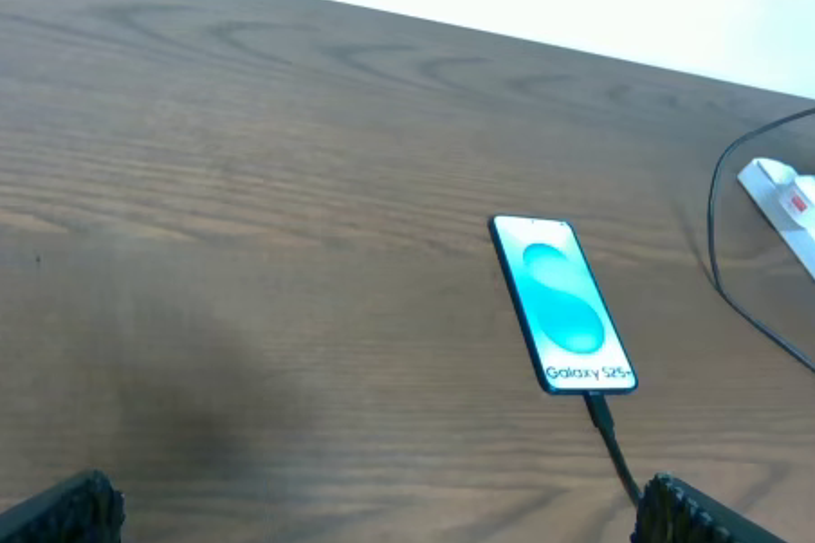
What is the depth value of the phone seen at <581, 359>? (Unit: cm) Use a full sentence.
Relative to the camera, the phone sits at a depth of 40.0 cm.
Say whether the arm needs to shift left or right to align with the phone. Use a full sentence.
Relative to the end effector, the phone falls on the right.
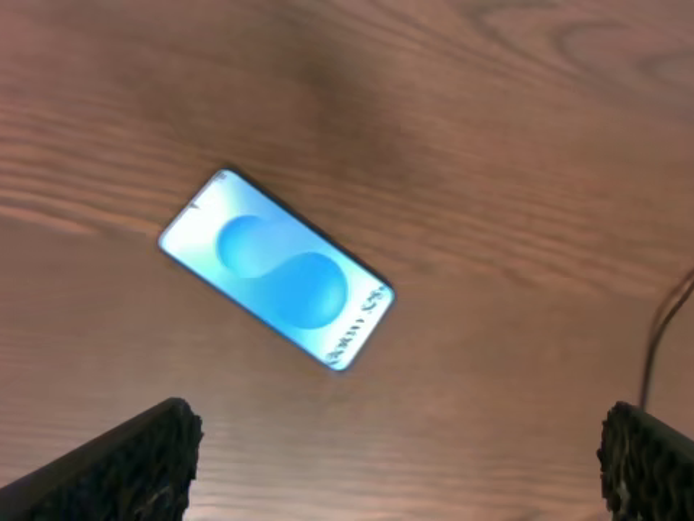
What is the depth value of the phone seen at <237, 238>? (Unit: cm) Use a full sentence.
Relative to the camera, the phone sits at a depth of 32.8 cm.
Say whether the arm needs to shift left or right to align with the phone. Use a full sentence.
Relative to the end effector, the phone falls on the left.
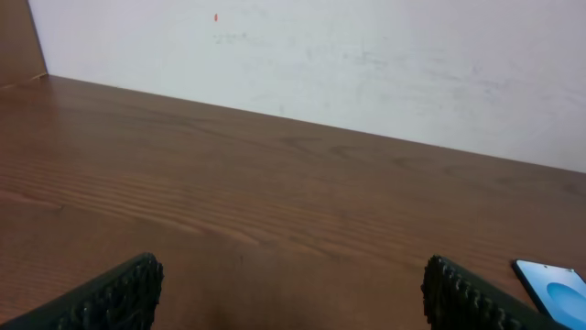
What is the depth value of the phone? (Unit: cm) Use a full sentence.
Relative to the camera, the phone sits at a depth of 32.2 cm.
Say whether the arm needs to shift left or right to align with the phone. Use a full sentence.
Relative to the end effector, the phone falls on the right.
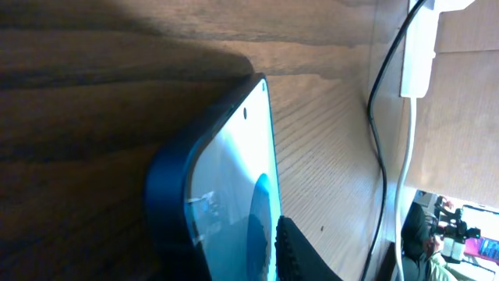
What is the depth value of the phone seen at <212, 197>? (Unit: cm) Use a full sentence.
Relative to the camera, the phone seen at <212, 197> sits at a depth of 6.2 cm.
